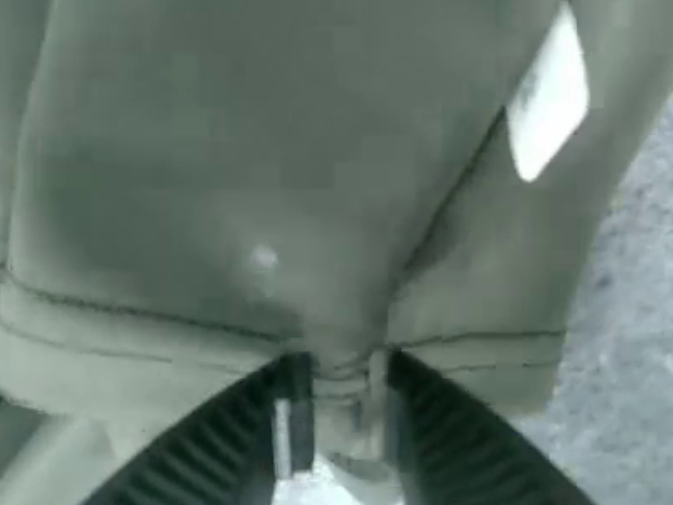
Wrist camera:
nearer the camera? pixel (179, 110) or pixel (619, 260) Pixel (179, 110).
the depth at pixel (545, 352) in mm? About 168 millimetres.
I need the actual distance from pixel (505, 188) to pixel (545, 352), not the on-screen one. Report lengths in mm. About 41 millimetres.
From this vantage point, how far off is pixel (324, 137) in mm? About 137 millimetres.
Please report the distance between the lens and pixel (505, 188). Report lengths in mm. About 150 millimetres.
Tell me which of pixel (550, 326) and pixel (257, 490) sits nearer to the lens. Pixel (257, 490).
